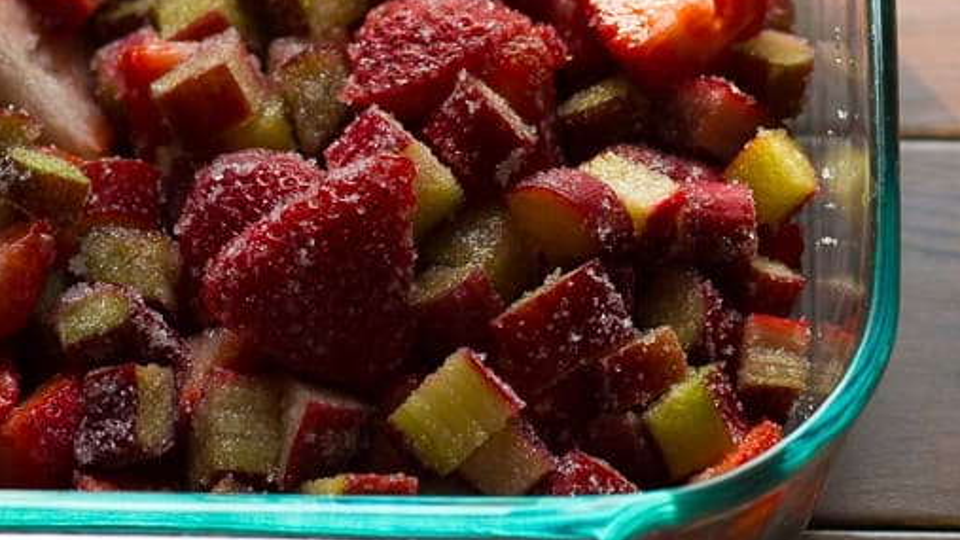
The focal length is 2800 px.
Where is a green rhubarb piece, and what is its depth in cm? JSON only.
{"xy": [453, 412], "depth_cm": 39.6}
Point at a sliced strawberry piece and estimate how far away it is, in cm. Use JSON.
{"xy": [326, 275], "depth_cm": 39.8}
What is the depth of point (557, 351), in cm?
40.4
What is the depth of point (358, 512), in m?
0.366
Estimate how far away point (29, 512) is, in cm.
36.9
